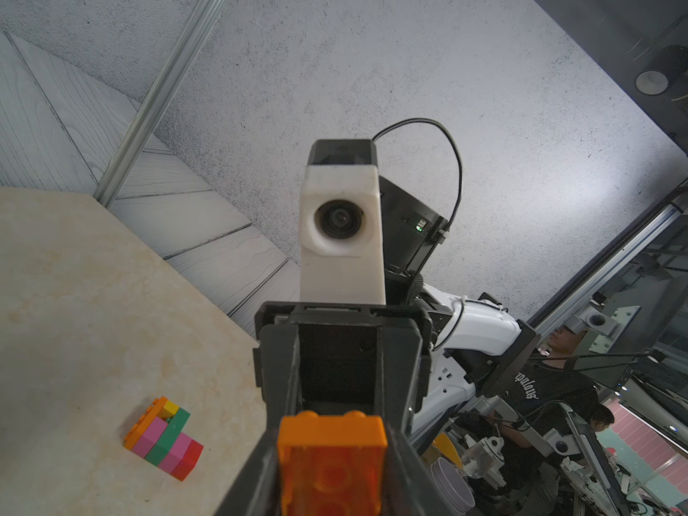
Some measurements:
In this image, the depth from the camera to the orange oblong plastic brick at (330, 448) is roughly 7.5 centimeters.
